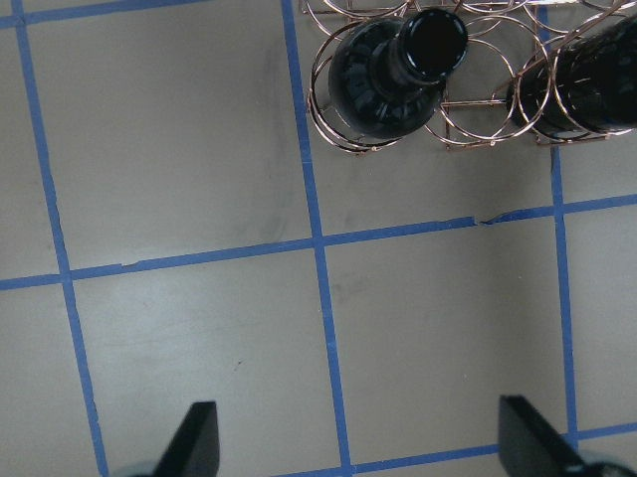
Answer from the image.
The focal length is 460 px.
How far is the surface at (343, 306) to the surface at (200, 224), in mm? Roughly 160mm
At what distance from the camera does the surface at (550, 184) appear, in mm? Roughly 447mm
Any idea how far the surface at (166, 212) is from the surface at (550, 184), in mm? Roughly 371mm
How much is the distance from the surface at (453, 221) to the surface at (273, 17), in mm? Roughly 255mm
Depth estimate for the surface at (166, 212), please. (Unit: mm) Roughly 437mm
